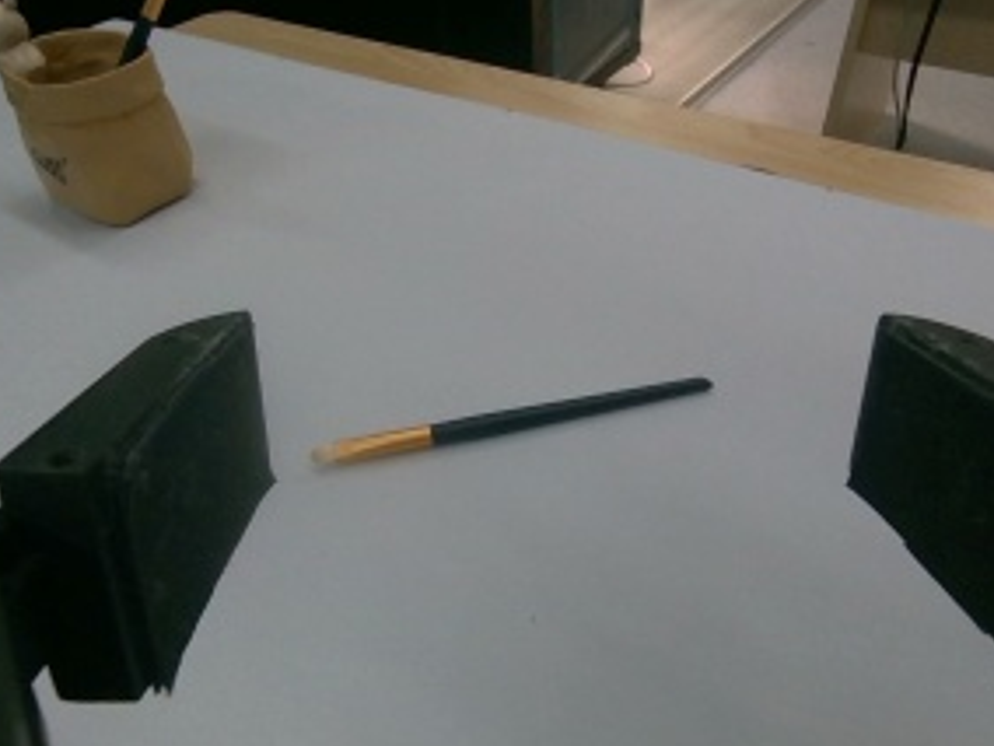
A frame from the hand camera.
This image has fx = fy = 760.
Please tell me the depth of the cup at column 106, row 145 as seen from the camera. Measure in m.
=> I'd say 0.370 meters.
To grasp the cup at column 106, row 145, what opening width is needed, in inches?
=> Looks like 2.9 inches.
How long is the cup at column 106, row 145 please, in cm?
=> Somewhere around 10.4 centimeters.
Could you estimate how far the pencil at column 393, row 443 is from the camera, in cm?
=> Approximately 27.2 centimeters.
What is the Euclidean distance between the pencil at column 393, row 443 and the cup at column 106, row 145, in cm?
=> 23.1 centimeters or so.
